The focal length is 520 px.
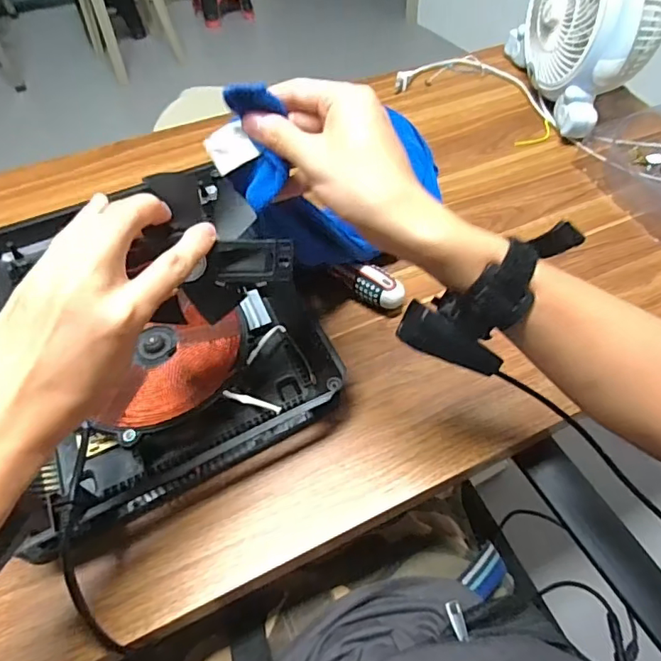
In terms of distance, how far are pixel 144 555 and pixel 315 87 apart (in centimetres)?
37.7

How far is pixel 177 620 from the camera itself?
408 mm

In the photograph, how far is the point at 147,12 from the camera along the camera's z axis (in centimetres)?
238.9

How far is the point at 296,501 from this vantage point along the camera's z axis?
0.45m

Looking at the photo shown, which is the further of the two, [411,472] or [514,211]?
[514,211]

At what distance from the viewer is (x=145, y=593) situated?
0.42m

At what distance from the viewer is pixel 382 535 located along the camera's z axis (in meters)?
0.56

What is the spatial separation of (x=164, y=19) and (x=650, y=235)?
88.94 inches

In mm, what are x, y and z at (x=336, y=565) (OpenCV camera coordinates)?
(9, 234, 542)

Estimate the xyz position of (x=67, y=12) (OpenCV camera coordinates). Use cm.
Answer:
(-117.4, -143.2, 235.6)

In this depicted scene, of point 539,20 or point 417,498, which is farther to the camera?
point 539,20

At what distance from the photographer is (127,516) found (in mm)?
452

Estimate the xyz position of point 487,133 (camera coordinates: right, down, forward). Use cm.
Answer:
(22.6, -28.3, 71.3)

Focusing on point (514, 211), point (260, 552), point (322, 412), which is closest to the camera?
point (260, 552)

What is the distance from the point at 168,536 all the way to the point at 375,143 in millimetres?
348

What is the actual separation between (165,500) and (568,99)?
68.5cm

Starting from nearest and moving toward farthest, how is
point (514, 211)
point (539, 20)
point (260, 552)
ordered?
1. point (260, 552)
2. point (514, 211)
3. point (539, 20)

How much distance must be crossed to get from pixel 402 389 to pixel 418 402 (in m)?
0.02

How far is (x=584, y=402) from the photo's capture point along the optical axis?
0.34 m

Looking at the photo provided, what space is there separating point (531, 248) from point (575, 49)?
51.4 centimetres

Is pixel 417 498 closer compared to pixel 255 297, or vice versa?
pixel 417 498

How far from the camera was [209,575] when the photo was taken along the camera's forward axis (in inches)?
16.75

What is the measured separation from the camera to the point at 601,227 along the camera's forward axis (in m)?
0.60
